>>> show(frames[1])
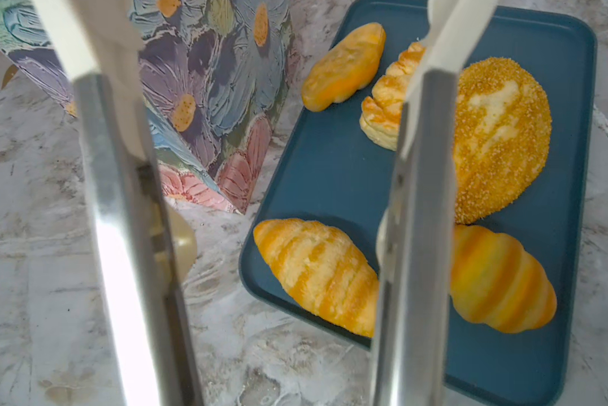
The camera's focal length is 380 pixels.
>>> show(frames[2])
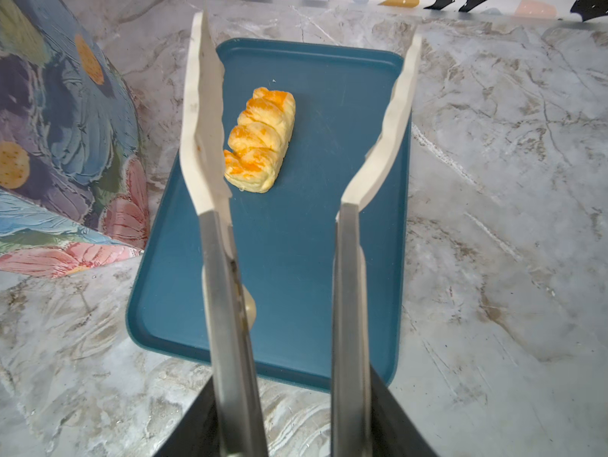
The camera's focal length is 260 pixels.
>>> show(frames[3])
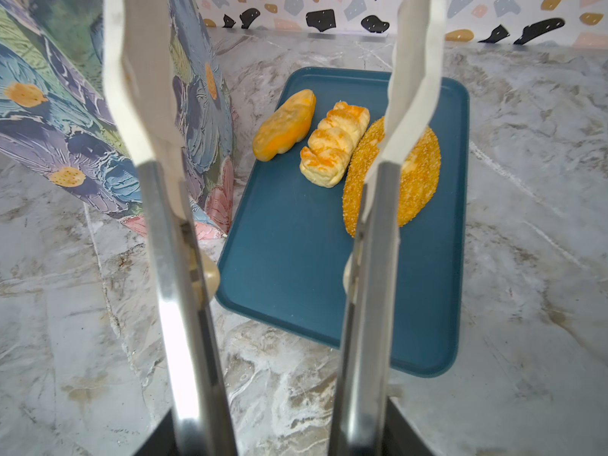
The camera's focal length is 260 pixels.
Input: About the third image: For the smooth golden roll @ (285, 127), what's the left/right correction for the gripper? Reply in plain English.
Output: 0.007 m to the right, roughly.
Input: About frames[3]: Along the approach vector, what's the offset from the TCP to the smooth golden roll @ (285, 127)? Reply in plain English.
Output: Estimated 0.299 m.
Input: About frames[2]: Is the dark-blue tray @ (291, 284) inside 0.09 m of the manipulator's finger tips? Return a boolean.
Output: False
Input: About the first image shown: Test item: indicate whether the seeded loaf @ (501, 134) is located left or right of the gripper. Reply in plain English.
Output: Right for the seeded loaf @ (501, 134).
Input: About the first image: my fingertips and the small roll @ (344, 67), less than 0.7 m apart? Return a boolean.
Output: True
